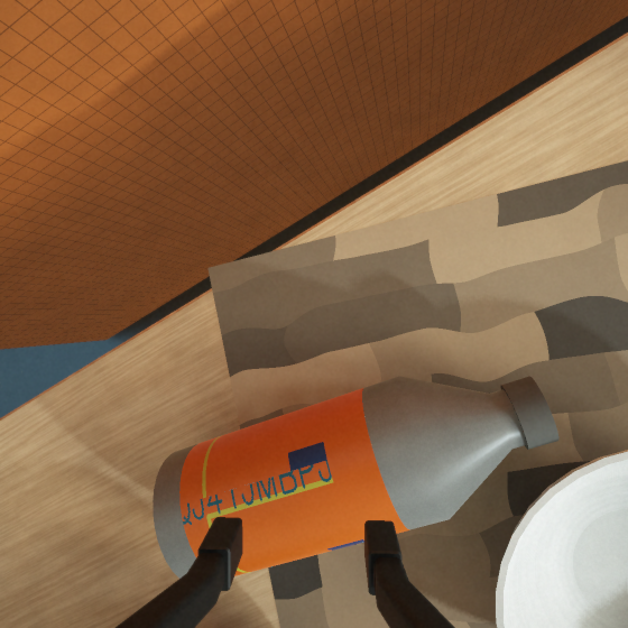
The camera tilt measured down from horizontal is 77°.
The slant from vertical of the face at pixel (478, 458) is 55°.
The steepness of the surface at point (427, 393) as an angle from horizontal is 67°.
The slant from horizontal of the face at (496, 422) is 32°.
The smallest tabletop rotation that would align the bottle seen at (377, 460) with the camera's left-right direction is 20°.
